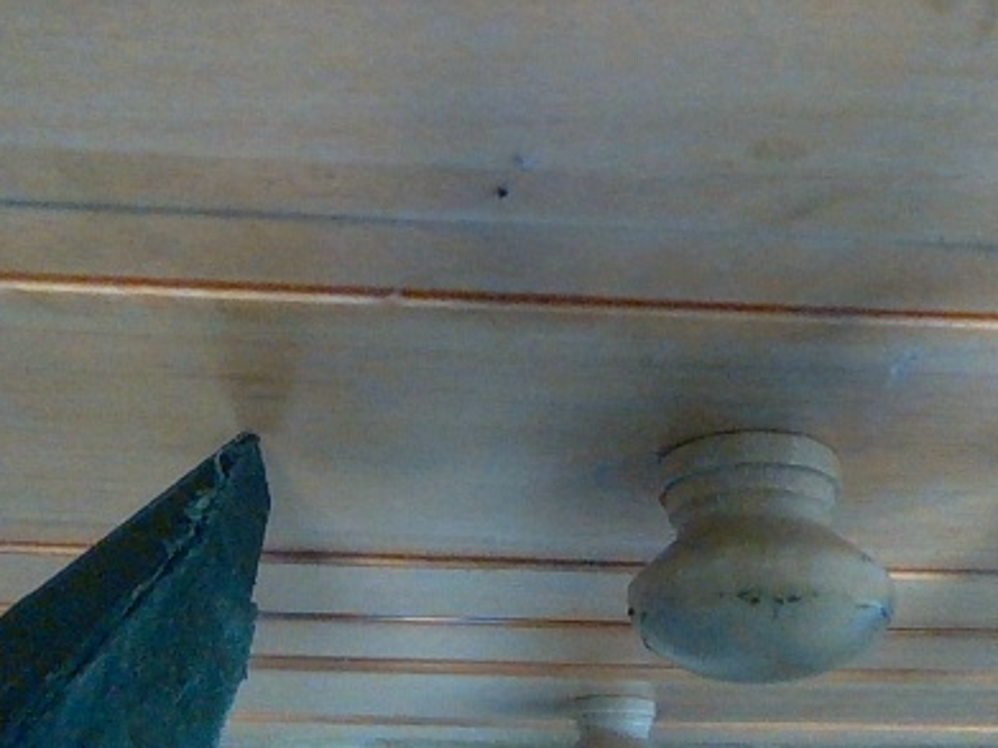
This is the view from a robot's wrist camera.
[INFO] width of the pale round knob at <761, 596>: 1.9 centimeters.
[INFO] camera-to-pale round knob at <761, 596> distance: 9.0 centimeters.
